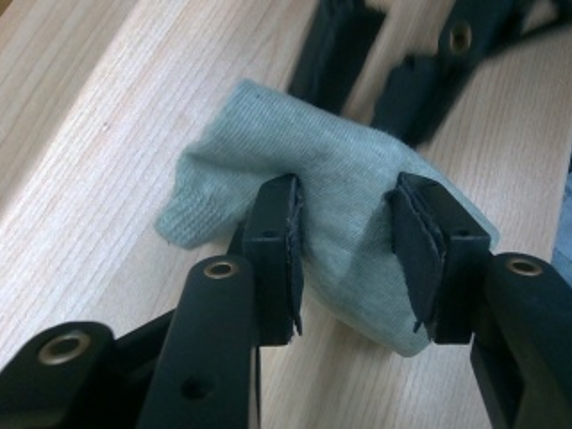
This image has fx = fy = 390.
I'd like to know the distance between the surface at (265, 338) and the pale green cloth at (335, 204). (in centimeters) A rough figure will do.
4 cm.
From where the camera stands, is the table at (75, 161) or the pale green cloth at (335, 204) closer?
The pale green cloth.
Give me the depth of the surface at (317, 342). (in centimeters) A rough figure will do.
12 cm.
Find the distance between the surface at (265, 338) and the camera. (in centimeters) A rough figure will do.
8 cm.
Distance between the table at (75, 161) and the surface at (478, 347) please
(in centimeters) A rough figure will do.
13 cm.
